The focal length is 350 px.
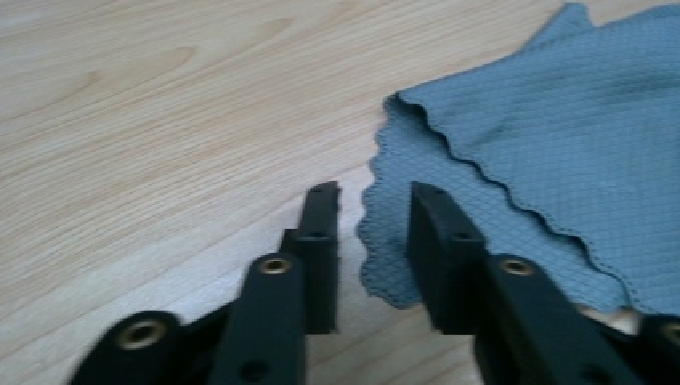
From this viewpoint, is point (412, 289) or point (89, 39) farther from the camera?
point (89, 39)

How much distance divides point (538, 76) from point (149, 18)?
185mm

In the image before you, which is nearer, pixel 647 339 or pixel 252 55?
pixel 647 339

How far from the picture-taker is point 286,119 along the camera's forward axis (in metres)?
0.141

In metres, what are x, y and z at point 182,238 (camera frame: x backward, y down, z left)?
(-0.113, 0.015, 0.052)

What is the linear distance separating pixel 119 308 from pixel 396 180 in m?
0.091

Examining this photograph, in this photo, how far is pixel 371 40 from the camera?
168 mm

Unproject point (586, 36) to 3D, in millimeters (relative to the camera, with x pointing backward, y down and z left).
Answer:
(-158, -72, -112)

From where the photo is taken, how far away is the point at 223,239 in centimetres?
11.3

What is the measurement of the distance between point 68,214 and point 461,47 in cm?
17.6

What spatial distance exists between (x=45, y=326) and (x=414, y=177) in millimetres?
116

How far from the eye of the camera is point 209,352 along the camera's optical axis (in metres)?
0.064

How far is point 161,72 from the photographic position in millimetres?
154

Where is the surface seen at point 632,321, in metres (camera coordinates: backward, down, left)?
(-0.086, 0.032, -0.073)

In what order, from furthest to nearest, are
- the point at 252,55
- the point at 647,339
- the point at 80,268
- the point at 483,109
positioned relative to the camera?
the point at 252,55 → the point at 483,109 → the point at 80,268 → the point at 647,339

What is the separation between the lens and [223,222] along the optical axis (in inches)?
4.59

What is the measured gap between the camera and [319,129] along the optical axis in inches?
5.46

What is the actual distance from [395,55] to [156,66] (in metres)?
0.110

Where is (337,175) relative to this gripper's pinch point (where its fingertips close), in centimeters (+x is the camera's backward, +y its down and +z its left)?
(-1.4, -1.4, 1.1)

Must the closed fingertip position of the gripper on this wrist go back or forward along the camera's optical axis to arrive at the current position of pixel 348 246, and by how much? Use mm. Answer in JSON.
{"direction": "back", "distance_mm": 17}

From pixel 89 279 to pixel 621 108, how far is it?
19.3 cm

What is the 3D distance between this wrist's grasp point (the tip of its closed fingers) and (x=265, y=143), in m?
0.051

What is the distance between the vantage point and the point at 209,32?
17.0 cm

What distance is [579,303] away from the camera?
0.087m

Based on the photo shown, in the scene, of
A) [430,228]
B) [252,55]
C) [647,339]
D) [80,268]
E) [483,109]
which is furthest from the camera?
[252,55]

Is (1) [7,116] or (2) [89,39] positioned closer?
(1) [7,116]

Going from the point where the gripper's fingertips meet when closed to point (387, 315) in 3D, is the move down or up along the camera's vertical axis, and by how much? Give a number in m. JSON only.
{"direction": "down", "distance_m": 0.028}
